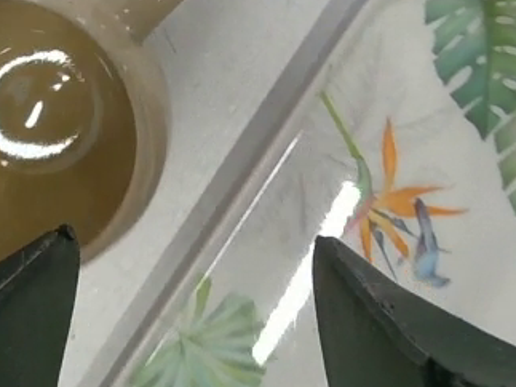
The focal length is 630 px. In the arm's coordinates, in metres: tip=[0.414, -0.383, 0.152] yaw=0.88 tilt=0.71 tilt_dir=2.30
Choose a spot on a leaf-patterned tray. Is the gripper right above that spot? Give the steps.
Leaf-patterned tray: at (505, 175)
Going straight down, the gripper lands at: (169, 161)
Gap right in the picture ≈ 0.154 m
Gap up in the picture ≈ -0.009 m
Picture right, in the arm's axes = (cos(yaw), sin(yaw)) = (cos(0.88), sin(0.88)) = (0.637, 0.771)
Picture up, in the arm's axes = (-sin(yaw), cos(yaw)) = (-0.771, 0.637)
Move = gap right × picture right + gap up × picture up = 0.154 × (0.637, 0.771) + (-0.009) × (-0.771, 0.637) = (0.105, 0.113) m
New position = tip + move = (0.414, -0.383) + (0.105, 0.113) = (0.519, -0.270) m
Length of the move = √(0.105² + 0.113²) = 0.154 m
Lined up (within 0.02 m)? 0.154 ≥ 0.02, so no
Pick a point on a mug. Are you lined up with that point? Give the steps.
Mug: at (3, 104)
Going straight down, the gripper lands at: (169, 161)
Gap right in the picture ≈ -0.066 m
Gap up in the picture ≈ 0.025 m
Picture right, in the arm's axes = (cos(yaw), sin(yaw)) = (cos(0.88), sin(0.88)) = (0.637, 0.771)
Picture up, in the arm's axes = (-sin(yaw), cos(yaw)) = (-0.771, 0.637)
Move = gap right × picture right + gap up × picture up = -0.066 × (0.637, 0.771) + 0.025 × (-0.771, 0.637) = (-0.061, -0.035) m
New position = tip + move = (0.414, -0.383) + (-0.061, -0.035) = (0.353, -0.418) m
Length of the move = √((-0.061)² + (-0.035)²) = 0.070 m
Lined up (within 0.02 m)? 0.070 ≥ 0.02, so no
